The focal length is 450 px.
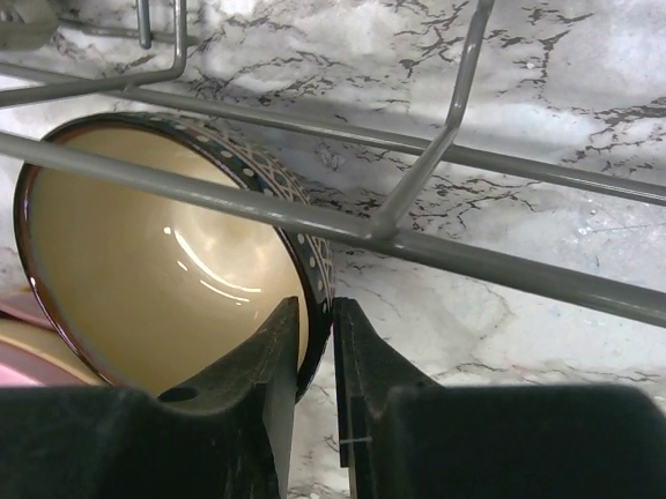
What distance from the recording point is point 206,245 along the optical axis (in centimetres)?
18.9

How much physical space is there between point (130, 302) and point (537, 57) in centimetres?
17.1

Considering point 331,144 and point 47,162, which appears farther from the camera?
point 331,144

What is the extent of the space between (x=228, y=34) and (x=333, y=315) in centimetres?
10.7

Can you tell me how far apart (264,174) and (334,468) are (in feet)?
0.612

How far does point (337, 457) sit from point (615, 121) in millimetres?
203

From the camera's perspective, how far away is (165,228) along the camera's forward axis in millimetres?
186

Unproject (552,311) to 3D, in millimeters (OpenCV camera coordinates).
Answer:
(81, 23, 165)

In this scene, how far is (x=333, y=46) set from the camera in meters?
0.152

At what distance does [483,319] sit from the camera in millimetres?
176

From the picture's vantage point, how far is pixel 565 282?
61mm

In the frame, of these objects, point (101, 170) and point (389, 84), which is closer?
point (101, 170)

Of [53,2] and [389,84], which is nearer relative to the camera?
[389,84]

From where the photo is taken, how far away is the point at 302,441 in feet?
0.805

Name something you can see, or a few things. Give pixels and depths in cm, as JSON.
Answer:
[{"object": "brown bowl", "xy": [140, 258], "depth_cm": 18.6}, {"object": "dish rack", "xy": [522, 273], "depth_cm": 6.2}]

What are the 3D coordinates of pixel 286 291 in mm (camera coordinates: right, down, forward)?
(-19, 17, 181)

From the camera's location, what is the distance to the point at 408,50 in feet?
0.473

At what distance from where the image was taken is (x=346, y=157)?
167mm
